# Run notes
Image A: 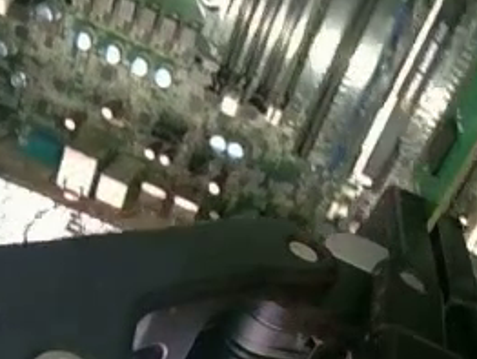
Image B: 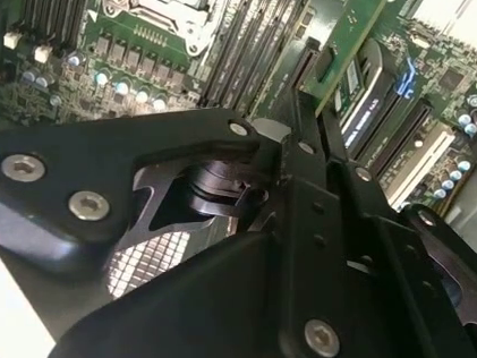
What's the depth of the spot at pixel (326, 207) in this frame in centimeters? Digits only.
9.8

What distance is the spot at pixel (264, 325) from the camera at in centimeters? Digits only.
7.2

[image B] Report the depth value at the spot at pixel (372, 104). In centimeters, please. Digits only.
21.3

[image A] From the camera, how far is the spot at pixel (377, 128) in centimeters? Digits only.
35.8

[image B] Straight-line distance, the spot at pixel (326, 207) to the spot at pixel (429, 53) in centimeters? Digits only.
20.6

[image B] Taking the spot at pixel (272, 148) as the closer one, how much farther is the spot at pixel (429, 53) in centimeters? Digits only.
13.0

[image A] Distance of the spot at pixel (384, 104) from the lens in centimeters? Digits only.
35.3

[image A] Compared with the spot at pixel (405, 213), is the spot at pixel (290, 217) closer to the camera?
No.

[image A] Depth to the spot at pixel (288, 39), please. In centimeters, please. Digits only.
35.3

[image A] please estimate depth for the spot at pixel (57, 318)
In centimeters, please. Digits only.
8.4

